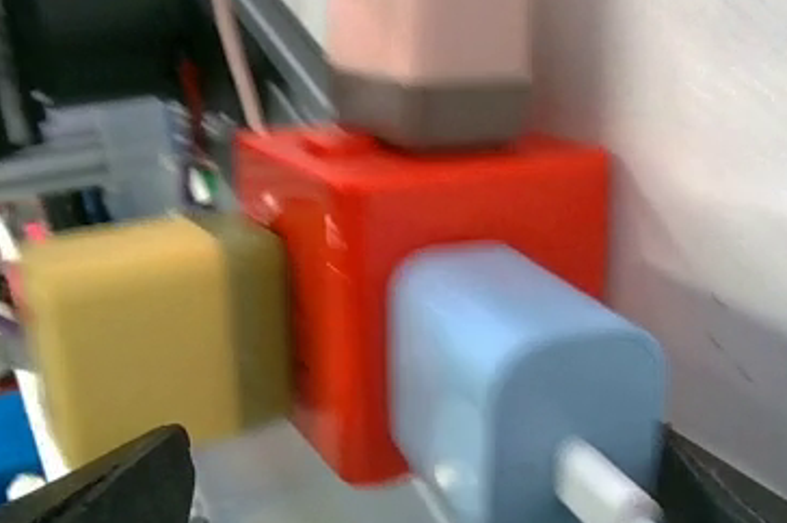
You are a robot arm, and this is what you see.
If y grows downward from the top of the photo, does the orange-red block at <351, 204> have a smaller y than the light-blue plug?
Answer: yes
If I want a cropped picture showing the orange-red block at <351, 204> without the light-blue plug, should I cut from the left or right side?
Answer: right
Suppose the orange-red block at <351, 204> leans over sideways onto the light-blue plug. Which side of the orange-red block at <351, 204> should be propped, right or left, camera's view?
Answer: right
